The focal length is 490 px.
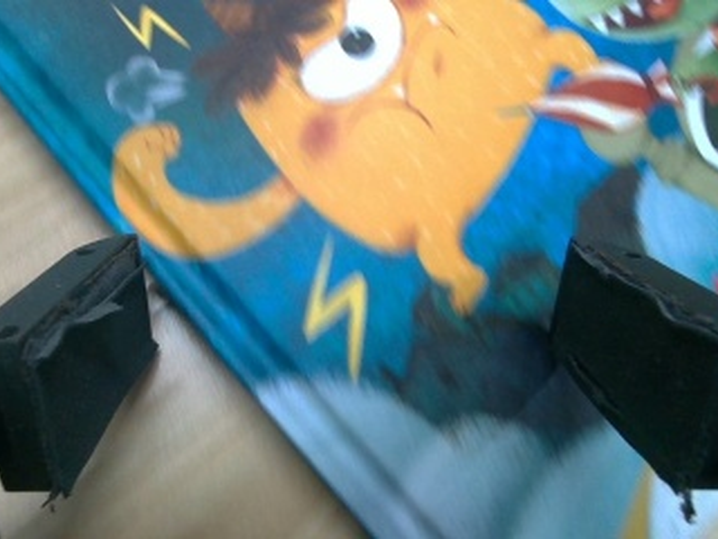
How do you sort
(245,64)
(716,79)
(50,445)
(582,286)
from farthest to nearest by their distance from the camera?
1. (716,79)
2. (245,64)
3. (582,286)
4. (50,445)

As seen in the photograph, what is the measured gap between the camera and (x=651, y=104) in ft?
0.42

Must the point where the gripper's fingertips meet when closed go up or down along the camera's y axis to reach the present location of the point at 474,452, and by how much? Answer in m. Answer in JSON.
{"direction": "down", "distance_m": 0.034}

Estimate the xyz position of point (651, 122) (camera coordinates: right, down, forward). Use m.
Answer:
(0.072, -0.036, 0.126)

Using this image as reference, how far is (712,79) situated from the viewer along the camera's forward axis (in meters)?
0.13

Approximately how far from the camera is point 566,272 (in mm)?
93

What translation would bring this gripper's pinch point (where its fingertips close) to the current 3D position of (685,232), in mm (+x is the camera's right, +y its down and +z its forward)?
(74, -11, 5)

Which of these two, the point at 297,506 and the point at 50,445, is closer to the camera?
the point at 50,445

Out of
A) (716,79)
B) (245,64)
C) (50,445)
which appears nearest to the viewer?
(50,445)

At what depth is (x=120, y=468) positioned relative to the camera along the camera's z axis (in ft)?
0.28

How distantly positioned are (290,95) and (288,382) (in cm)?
6.5

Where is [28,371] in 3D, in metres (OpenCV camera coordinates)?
(-0.041, 0.013, 0.057)

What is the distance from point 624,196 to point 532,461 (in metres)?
0.06

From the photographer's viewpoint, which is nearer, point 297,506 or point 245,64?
point 297,506

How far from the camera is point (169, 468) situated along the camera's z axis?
88mm

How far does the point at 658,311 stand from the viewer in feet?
0.24

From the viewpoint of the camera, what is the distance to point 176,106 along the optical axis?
106 millimetres

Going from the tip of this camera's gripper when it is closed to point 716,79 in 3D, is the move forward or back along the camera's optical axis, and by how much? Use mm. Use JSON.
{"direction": "forward", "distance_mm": 20}

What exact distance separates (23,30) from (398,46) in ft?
0.29

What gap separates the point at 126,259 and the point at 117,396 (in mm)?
23

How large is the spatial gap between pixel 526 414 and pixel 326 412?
1.61 inches

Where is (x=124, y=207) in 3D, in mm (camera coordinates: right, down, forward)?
(-50, -13, 99)

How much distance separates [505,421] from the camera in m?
0.10

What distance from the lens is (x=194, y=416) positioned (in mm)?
92

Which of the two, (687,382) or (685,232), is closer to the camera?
(687,382)

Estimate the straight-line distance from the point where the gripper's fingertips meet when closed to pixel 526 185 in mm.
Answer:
43

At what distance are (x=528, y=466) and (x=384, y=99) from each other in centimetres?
8.5
